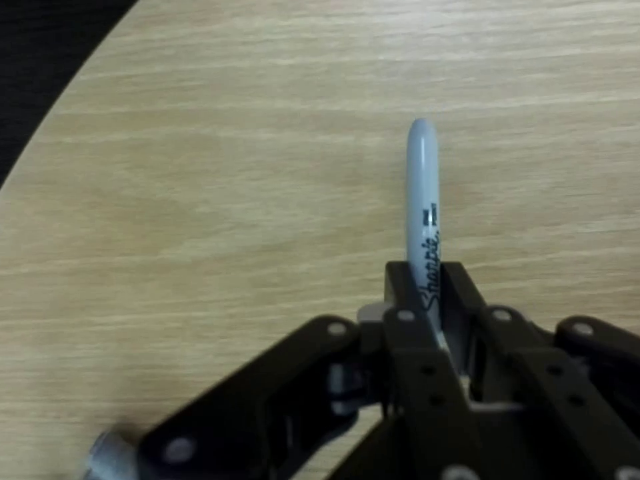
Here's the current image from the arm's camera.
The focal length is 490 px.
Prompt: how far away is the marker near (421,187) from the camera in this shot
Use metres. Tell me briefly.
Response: The distance between the lens and the marker near (421,187) is 0.168 metres.

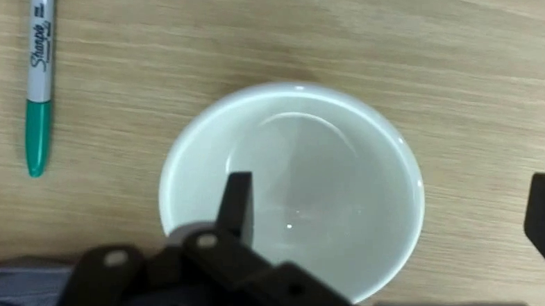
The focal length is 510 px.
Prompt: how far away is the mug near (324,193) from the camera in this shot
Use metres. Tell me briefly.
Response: The distance between the lens and the mug near (324,193) is 0.317 metres.

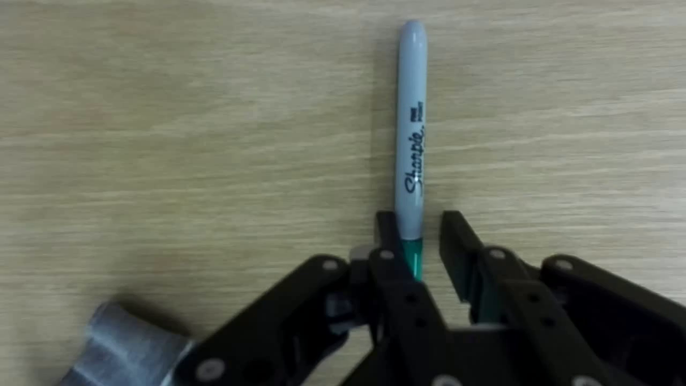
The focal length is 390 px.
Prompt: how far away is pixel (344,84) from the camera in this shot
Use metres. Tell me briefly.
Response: The distance between the lens and pixel (344,84) is 0.163 metres.

